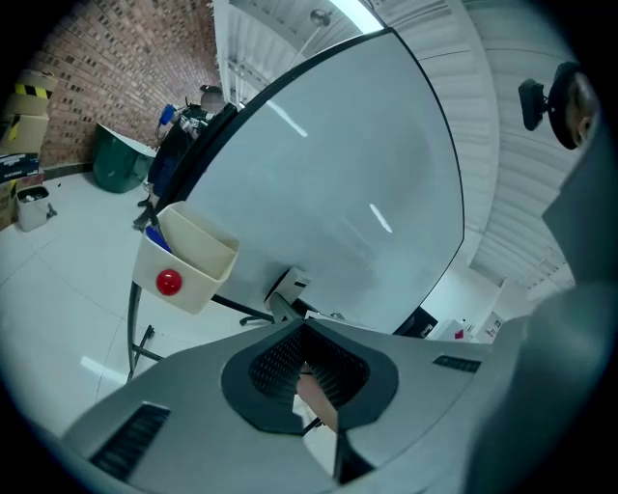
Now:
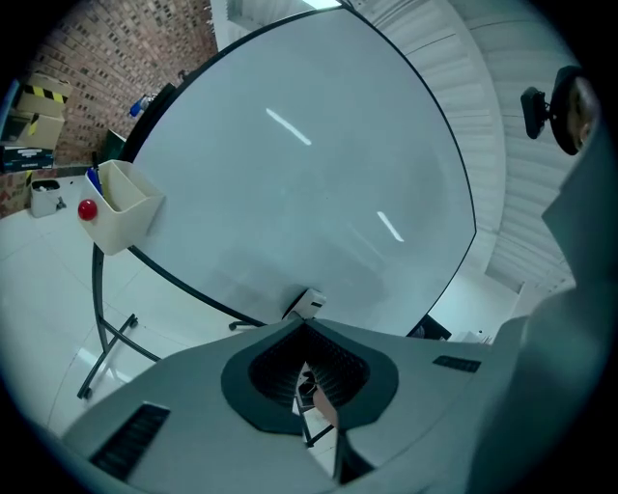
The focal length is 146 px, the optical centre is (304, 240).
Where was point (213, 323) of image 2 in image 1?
[224, 320]
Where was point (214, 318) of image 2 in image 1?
[224, 315]
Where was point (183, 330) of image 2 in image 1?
[197, 330]
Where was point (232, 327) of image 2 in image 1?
[242, 322]
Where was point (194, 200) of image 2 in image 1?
[269, 240]
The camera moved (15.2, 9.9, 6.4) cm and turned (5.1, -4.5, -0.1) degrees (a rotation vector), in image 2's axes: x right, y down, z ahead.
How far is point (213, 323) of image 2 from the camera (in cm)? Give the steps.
Match in image 1: (224, 320)
Lens distortion: too large to triangulate
Estimated depth: about 103.5 cm
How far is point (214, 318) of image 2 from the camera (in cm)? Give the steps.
Match in image 1: (224, 315)
Lens distortion: too large to triangulate
Estimated depth: about 107.8 cm
